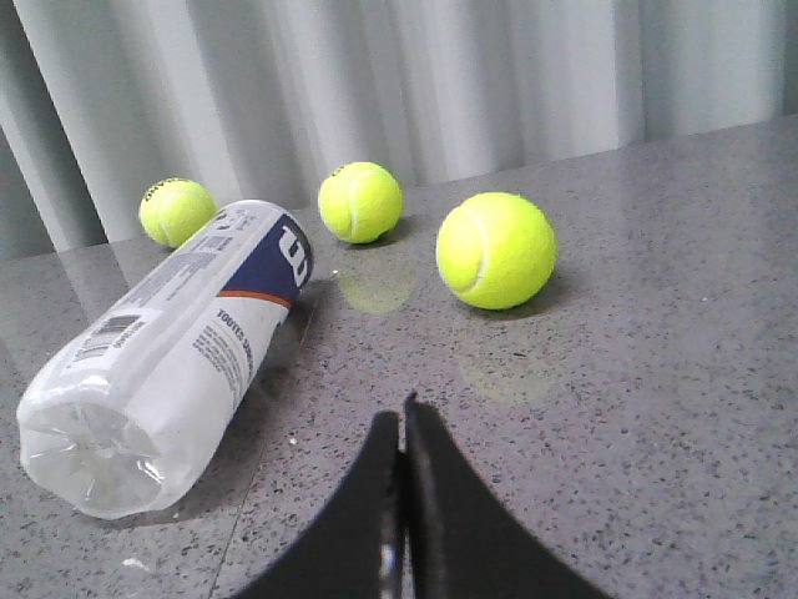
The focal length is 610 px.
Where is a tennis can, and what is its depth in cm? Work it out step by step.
Position in the image: (175, 342)
Edges: (116, 302), (233, 419)
Span in pixels = sqrt((233 - 116)**2 + (419 - 302)**2) = 165 px
True span ~ 7.4 cm
Distance = focal length * true span / span in pixels = 610 * 7.4 / 165 = 27.4 cm
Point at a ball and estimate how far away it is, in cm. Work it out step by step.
Position in the image: (496, 250)
Edges: (435, 251), (556, 251)
Span in pixels = 556 - 435 = 121 px
True span ~ 6.6 cm
Distance = focal length * true span / span in pixels = 610 * 6.6 / 121 = 33.3 cm
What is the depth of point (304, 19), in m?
0.585
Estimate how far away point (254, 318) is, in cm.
30.4
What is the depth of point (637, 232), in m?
0.406
